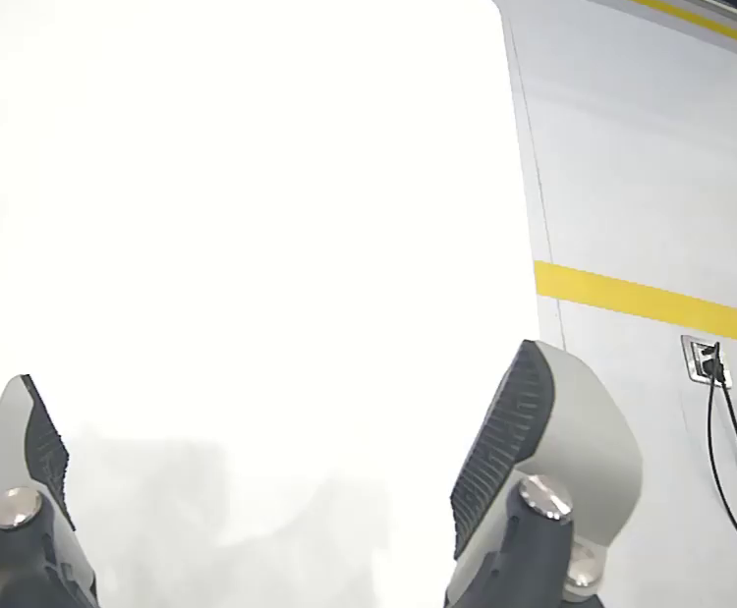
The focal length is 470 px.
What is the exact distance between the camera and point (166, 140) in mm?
255

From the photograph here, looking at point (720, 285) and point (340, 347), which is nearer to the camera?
point (340, 347)

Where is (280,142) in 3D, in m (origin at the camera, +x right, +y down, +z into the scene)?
(-0.052, -0.089, 0.276)

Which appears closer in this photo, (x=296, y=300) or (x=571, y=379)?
(x=571, y=379)

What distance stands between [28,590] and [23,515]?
1.4 centimetres

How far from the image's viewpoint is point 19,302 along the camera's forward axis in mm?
191

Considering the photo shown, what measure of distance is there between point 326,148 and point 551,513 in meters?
0.24

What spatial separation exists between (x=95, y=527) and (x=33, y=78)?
24.9cm

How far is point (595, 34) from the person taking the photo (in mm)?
1920

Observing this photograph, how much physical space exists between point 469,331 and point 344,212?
0.09 m

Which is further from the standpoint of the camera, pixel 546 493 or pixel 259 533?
pixel 259 533

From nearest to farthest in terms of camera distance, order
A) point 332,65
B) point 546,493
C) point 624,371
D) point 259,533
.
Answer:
point 546,493 → point 259,533 → point 332,65 → point 624,371

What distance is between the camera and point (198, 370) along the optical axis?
200 millimetres

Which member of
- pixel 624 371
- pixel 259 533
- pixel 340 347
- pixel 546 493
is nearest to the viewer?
pixel 546 493

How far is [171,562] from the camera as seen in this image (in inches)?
6.38

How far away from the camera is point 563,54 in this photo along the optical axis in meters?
1.79

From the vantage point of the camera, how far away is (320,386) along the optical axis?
0.694ft

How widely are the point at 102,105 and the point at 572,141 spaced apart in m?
1.53

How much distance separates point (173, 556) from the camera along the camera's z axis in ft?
0.54

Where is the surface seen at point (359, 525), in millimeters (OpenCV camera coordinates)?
(-4, 92, 188)

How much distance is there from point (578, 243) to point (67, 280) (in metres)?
1.31

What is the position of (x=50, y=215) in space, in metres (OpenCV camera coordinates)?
(-0.156, -0.041, 0.215)

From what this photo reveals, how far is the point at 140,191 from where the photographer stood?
23.6cm
